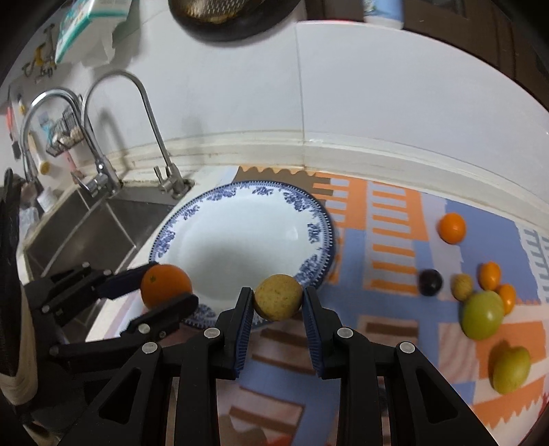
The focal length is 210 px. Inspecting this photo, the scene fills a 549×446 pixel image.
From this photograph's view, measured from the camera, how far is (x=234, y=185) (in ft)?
1.00

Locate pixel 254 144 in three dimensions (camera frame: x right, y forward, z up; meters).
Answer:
(-0.040, 0.340, 0.158)

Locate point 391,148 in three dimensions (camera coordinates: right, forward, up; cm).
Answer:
(17.9, 27.7, 13.7)

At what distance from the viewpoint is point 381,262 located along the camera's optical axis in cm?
20.2

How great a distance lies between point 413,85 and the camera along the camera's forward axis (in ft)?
0.63

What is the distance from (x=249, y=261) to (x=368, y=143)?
9.91 inches

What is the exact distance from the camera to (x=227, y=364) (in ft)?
0.21

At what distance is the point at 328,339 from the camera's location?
0.07 m

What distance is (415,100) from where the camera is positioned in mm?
207

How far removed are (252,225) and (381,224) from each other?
0.524 ft

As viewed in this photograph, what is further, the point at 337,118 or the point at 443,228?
the point at 337,118

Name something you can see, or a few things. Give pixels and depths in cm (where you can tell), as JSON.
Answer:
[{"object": "yellow-green fruit", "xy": [511, 369]}, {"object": "dark plum", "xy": [430, 282], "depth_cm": 15.8}, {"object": "patterned mat", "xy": [394, 240], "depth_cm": 22.0}, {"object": "round yellow fruit", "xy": [278, 301], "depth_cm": 10.6}, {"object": "green fruit", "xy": [481, 316]}, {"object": "orange", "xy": [166, 285], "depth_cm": 13.2}]

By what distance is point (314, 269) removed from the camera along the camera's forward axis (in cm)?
19.3

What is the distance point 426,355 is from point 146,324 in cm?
21.4

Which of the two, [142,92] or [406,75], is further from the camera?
[142,92]

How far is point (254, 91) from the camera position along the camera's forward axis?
278 mm

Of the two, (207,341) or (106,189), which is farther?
(106,189)

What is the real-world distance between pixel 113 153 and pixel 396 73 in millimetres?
730
